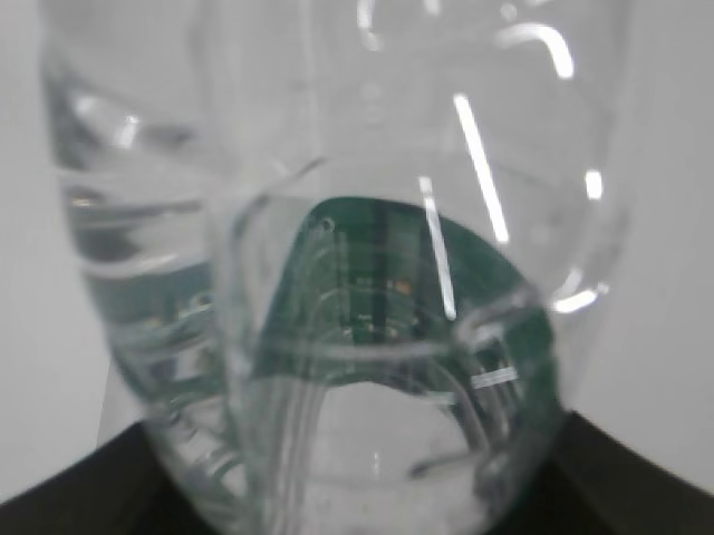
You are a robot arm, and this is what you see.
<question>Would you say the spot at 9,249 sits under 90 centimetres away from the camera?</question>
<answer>yep</answer>
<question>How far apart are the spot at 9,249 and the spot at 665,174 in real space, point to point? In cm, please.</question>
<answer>Looks like 37.3 centimetres.</answer>
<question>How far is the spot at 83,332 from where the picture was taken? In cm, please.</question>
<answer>Somewhere near 35.6 centimetres.</answer>
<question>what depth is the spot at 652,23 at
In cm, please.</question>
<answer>About 26.7 centimetres from the camera.</answer>
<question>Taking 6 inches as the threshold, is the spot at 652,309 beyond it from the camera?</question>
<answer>yep</answer>
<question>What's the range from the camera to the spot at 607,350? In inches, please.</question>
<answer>It's roughly 10.3 inches from the lens.</answer>
